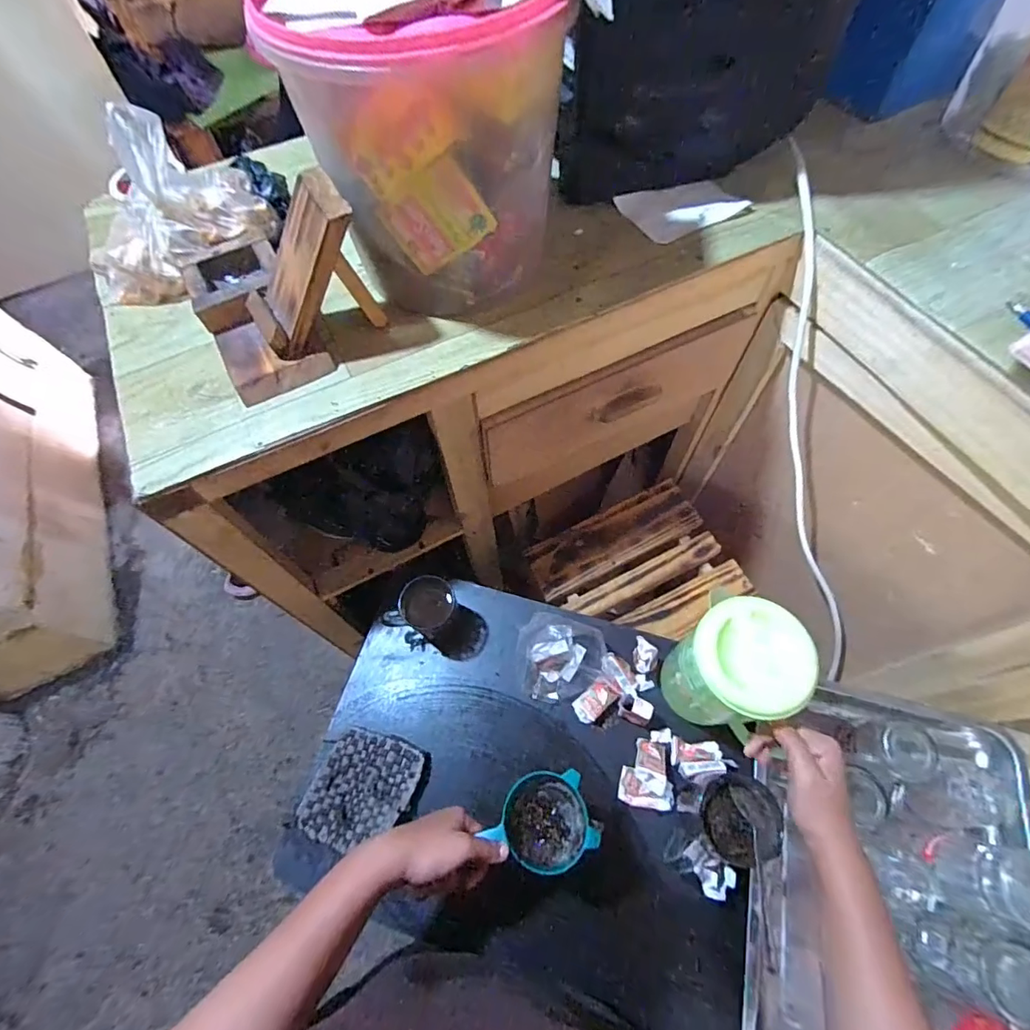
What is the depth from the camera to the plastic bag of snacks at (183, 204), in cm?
54.4
